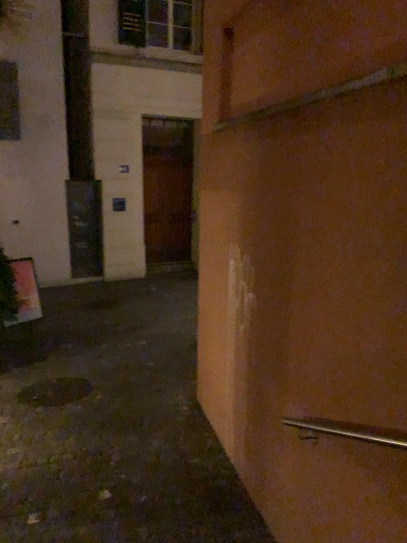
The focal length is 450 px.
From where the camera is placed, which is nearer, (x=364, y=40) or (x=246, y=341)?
(x=364, y=40)

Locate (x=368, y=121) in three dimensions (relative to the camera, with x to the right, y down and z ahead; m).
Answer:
(0.62, -0.54, 1.68)

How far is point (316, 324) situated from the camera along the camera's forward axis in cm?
211

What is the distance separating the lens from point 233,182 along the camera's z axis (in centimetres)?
310

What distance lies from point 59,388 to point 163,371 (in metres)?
1.10

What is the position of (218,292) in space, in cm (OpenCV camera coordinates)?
(12, 21, 353)

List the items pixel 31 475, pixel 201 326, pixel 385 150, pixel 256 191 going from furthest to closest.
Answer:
pixel 201 326, pixel 31 475, pixel 256 191, pixel 385 150

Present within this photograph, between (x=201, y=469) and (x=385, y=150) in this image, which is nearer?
(x=385, y=150)

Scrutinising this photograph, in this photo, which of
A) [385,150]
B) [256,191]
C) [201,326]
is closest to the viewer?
[385,150]

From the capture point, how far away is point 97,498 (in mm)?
3021

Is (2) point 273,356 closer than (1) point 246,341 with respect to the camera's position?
Yes

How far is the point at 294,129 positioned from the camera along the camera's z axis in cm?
223

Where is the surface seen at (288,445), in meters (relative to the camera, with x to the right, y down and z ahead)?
(0.46, 0.96, 2.42)

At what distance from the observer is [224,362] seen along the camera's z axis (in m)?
3.41

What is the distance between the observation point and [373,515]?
1730 millimetres

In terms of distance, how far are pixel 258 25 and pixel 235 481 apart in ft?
10.0

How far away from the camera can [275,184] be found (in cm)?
245

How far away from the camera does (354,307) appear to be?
181 centimetres

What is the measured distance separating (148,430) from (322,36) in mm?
3161

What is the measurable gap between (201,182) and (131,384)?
225 centimetres

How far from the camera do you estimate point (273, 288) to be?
2535mm

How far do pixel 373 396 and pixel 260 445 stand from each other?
49.6 inches

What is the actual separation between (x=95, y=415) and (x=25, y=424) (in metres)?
0.59
